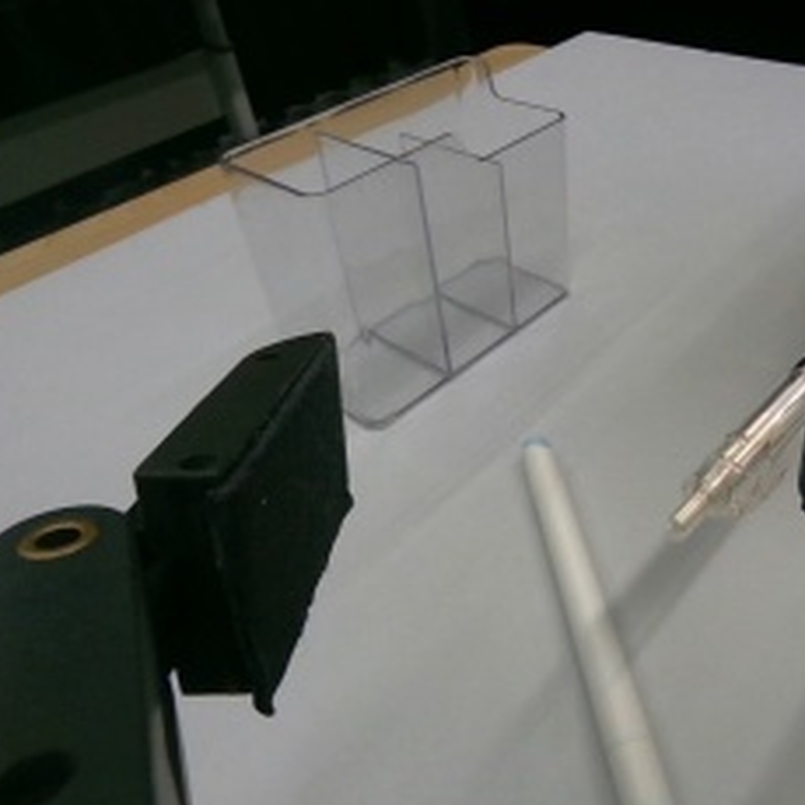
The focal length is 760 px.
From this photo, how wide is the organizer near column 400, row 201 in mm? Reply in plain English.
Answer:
The real-world width of the organizer near column 400, row 201 is close to 133 mm.
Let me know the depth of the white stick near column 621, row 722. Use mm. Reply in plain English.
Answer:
The white stick near column 621, row 722 is at a depth of 196 mm.
